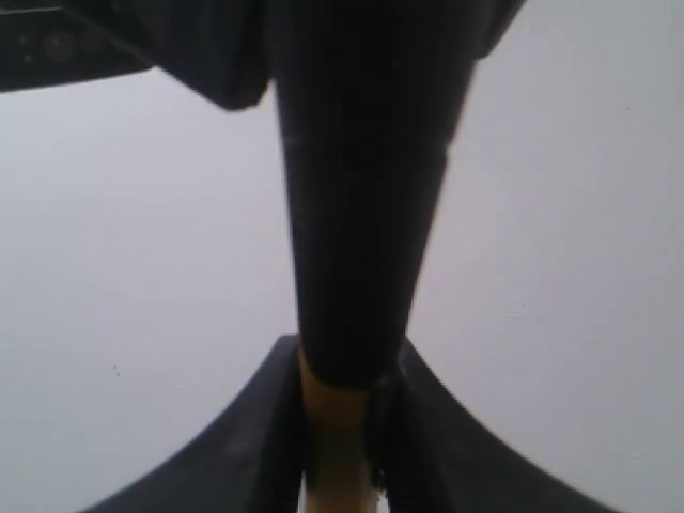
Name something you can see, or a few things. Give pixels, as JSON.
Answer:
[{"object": "dark handle", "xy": [363, 214]}]

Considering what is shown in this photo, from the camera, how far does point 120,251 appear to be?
1.513ft

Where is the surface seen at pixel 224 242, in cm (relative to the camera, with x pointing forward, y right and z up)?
(44.6, -9.8, -0.8)

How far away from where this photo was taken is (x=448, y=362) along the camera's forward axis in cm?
38.3

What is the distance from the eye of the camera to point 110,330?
0.451 m

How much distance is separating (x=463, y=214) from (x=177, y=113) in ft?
0.874

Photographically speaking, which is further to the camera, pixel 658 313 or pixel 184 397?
pixel 184 397

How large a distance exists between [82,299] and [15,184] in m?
0.133

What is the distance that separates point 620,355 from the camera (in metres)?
0.364

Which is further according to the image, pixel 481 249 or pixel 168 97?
pixel 168 97

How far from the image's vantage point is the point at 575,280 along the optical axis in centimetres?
38.9

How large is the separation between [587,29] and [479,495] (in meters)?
0.506

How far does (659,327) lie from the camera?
36.6 cm

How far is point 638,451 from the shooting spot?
339 mm

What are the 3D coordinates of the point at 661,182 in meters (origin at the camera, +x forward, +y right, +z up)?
(0.406, 0.245, 0.039)

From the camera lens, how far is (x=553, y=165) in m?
0.428

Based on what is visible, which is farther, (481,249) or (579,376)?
(481,249)

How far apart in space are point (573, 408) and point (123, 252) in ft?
1.227
